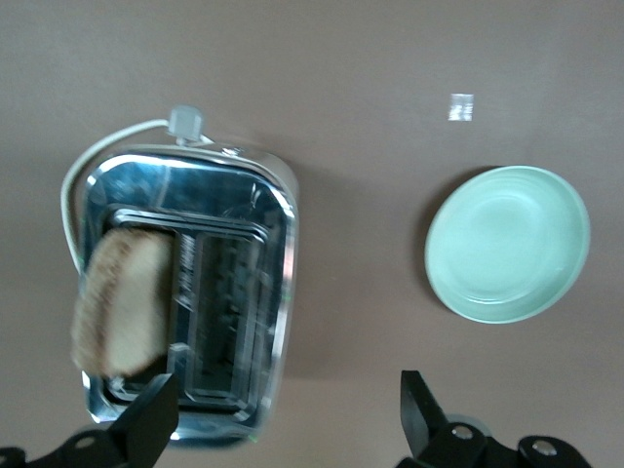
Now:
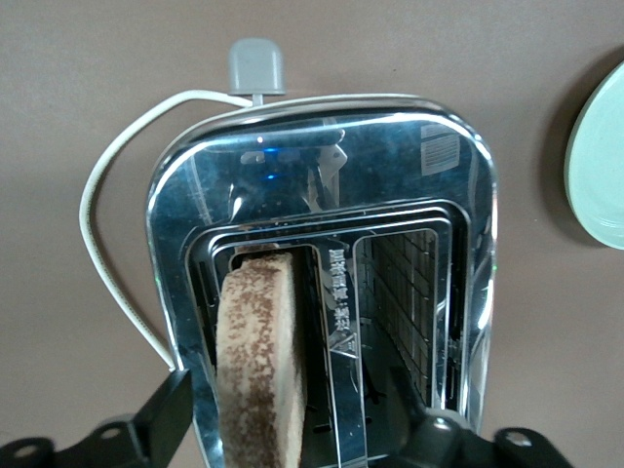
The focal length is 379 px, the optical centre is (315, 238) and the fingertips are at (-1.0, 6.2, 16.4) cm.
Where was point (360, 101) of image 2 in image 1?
[217, 158]
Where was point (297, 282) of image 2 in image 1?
[170, 253]
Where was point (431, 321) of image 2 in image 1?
[245, 302]
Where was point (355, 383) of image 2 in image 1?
[188, 327]
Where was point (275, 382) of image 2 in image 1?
[117, 290]
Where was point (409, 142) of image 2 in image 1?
[239, 187]
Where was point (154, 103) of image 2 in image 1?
[138, 122]
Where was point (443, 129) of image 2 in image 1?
[260, 184]
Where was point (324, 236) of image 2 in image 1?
[184, 228]
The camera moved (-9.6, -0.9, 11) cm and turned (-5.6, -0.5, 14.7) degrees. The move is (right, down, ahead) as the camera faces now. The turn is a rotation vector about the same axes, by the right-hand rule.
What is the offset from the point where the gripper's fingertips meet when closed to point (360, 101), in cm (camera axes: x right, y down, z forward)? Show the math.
Match in image 1: (217, 158)
Lens distortion: small
With the camera's turn undone = (217, 158) rotated by (5.6, 0.5, -14.7) degrees = (196, 147)
Parallax in x = 196 − 360 = -164 px
Pixels from centre = 196 − 315 = -119 px
Depth = (focal length × move right − pixels from centre × move ahead) ÷ parallax = (379 × (-9.6) − (-119) × 11) ÷ (-164) = (-3638.4 − (-1309)) ÷ (-164) = -2329.4 ÷ (-164) = 14.2 cm
Right of the camera = (x − centre x) × depth ÷ focal length = (360 − 315) × 14.2 ÷ 379 = 1.7 cm
Down from the camera = (y − centre y) × depth ÷ focal length = (101 − 238) × 14.2 ÷ 379 = -5.1 cm
From the fingertips = (right, down, depth) − fingertips = (1.7, -5.1, 14.2) − (-1.0, 6.2, 16.4) = (2.7, -11.3, -2.2) cm
Between the fingers? no
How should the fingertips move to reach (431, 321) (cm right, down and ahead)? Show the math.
Match in image 1: (245, 302)
Lens distortion: small
With the camera's turn undone = (245, 302) rotated by (5.6, 0.5, -14.7) degrees = (263, 280)
Parallax in x = 263 − 431 = -168 px
Pixels from centre = 263 − 315 = -52 px
Depth = (focal length × move right − pixels from centre × move ahead) ÷ parallax = (379 × (-9.6) − (-52) × 11) ÷ (-168) = (-3638.4 − (-572)) ÷ (-168) = -3066.4 ÷ (-168) = 18.3 cm
Right of the camera = (x − centre x) × depth ÷ focal length = (431 − 315) × 18.3 ÷ 379 = 5.6 cm
Down from the camera = (y − centre y) × depth ÷ focal length = (321 − 238) × 18.3 ÷ 379 = 4.0 cm
From the fingertips = (right, down, depth) − fingertips = (5.6, 4.0, 18.3) − (-1.0, 6.2, 16.4) = (6.6, -2.2, 1.9) cm
Between the fingers? no
